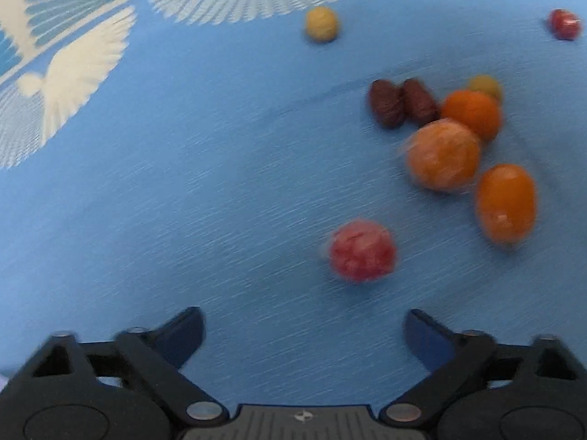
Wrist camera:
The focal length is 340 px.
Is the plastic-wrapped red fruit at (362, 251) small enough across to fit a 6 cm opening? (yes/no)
yes
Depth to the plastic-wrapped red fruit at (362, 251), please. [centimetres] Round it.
15 cm from the camera.
